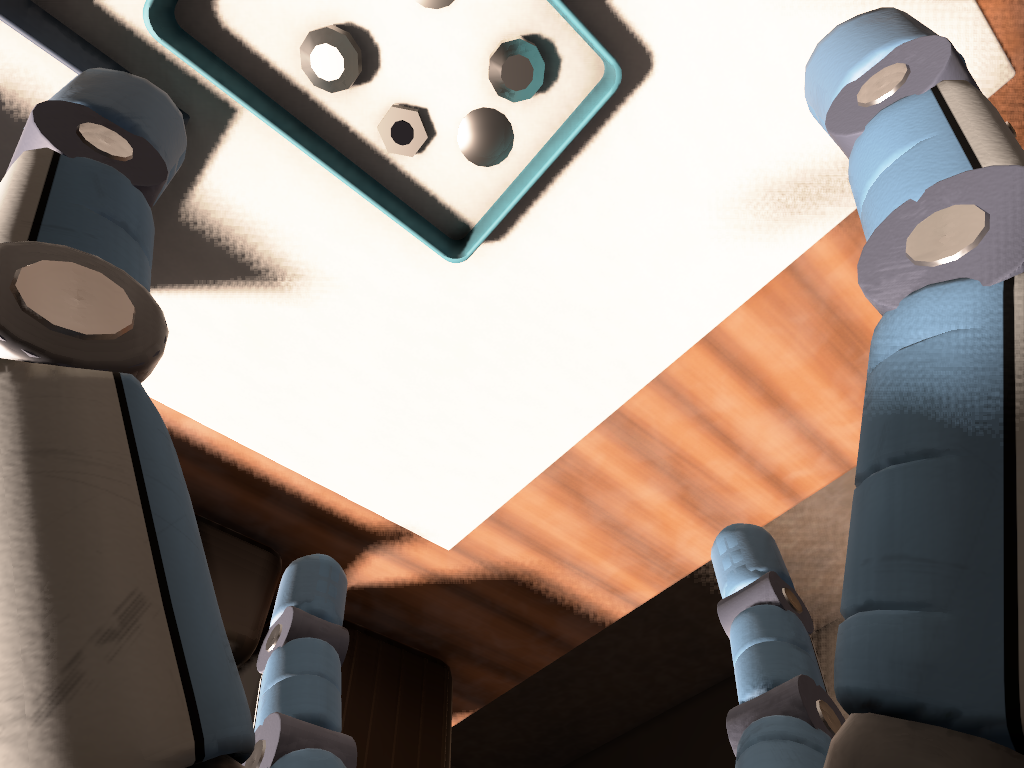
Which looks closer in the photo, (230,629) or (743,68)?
(743,68)

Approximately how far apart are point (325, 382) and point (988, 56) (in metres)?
0.415

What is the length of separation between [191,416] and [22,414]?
40.9 cm

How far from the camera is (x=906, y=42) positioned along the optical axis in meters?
0.083

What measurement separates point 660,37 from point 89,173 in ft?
0.963

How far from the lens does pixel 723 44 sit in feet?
0.988

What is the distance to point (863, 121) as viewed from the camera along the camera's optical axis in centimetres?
8.1

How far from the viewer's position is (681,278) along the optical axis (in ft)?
1.228

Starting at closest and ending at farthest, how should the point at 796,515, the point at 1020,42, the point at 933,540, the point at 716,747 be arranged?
the point at 933,540 → the point at 1020,42 → the point at 796,515 → the point at 716,747

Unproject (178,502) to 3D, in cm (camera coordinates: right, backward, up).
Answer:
(-3.0, -5.5, -1.1)

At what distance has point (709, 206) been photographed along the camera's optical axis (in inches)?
13.72

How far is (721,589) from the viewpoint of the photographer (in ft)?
0.530

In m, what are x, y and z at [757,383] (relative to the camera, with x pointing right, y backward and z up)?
(0.174, -0.431, 0.000)

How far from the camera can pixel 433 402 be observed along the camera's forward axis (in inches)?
16.54

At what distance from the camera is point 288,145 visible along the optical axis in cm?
31.9

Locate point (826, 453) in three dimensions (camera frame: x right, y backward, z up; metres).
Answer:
(0.246, -0.474, -0.054)

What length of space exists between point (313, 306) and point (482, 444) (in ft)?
0.504

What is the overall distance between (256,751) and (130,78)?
123mm

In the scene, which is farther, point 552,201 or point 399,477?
point 399,477

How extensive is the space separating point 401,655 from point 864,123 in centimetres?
58.3

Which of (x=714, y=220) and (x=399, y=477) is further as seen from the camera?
(x=399, y=477)

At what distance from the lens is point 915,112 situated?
0.073 m

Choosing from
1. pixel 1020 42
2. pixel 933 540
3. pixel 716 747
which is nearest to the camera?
pixel 933 540
